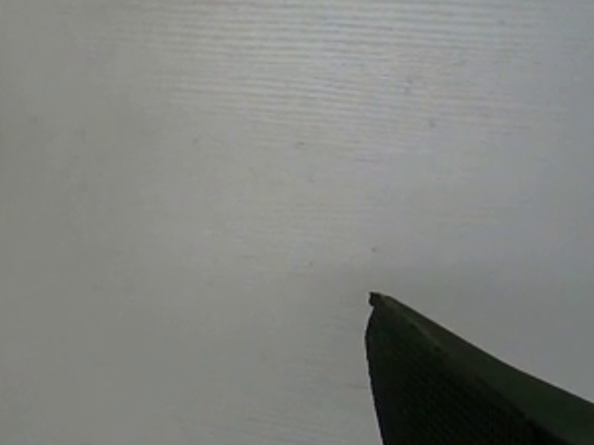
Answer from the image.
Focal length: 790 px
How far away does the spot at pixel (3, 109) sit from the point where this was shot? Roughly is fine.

519 mm

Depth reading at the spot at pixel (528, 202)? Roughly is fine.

471 mm

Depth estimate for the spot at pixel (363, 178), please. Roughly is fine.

484 mm

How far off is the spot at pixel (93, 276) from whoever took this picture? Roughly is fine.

506 mm

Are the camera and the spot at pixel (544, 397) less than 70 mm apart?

no

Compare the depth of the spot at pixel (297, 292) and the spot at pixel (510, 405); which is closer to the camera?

the spot at pixel (510, 405)

